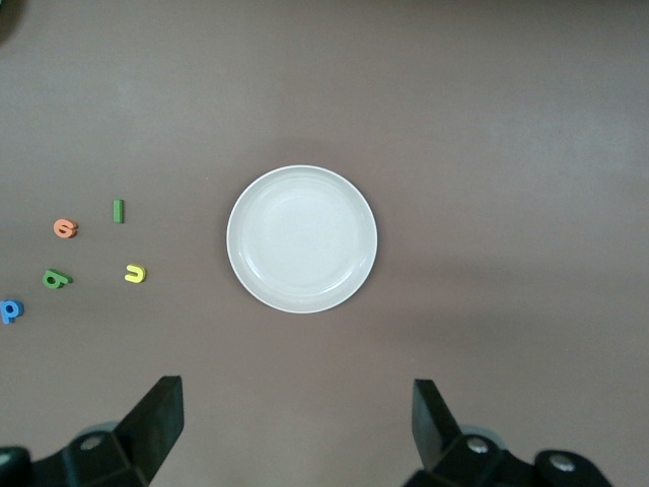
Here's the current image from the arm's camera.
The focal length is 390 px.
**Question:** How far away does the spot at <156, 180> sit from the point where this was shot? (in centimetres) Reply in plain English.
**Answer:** The z-distance from the camera to the spot at <156, 180> is 52.6 cm.

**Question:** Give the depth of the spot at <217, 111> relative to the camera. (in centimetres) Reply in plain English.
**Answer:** The z-distance from the camera to the spot at <217, 111> is 51.1 cm.

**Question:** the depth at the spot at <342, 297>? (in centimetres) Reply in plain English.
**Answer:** In camera coordinates, the spot at <342, 297> has a depth of 53.9 cm.

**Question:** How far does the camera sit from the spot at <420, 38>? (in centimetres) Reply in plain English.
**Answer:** The spot at <420, 38> is at a depth of 49.8 cm.

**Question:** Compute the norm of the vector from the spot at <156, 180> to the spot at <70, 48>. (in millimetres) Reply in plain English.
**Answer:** A straight line from the spot at <156, 180> to the spot at <70, 48> would be 193 mm long.

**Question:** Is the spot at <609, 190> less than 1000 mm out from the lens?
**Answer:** Yes.

